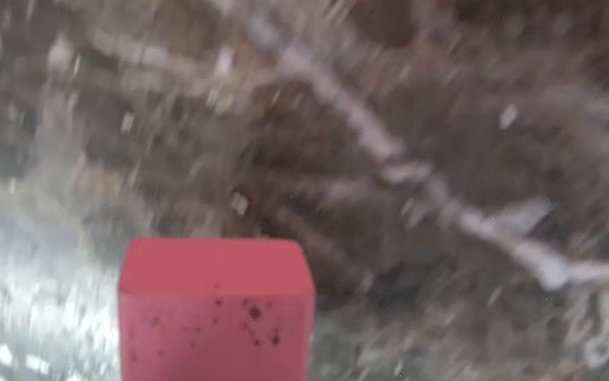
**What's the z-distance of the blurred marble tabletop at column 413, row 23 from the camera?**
11.9 cm

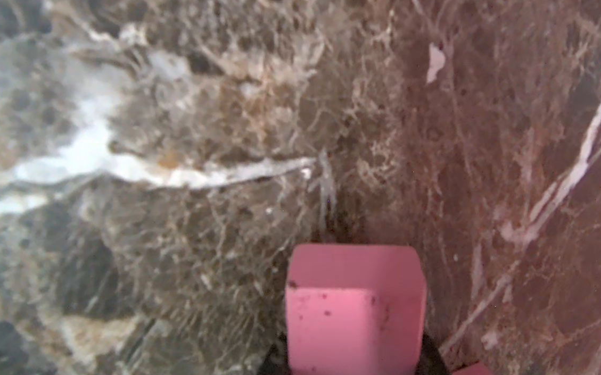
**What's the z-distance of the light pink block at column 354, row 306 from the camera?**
7.6 cm

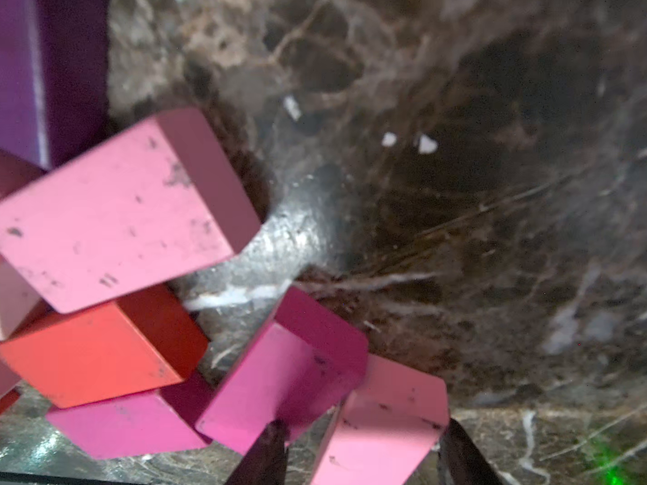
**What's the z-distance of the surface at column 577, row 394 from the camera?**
8.2 cm

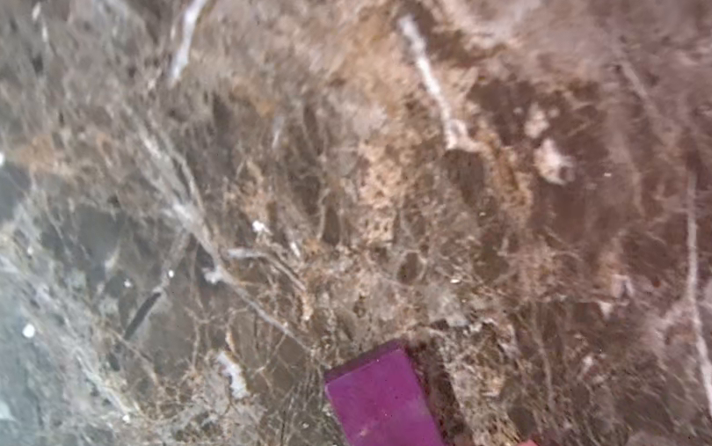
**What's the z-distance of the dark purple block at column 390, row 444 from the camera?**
19.7 cm

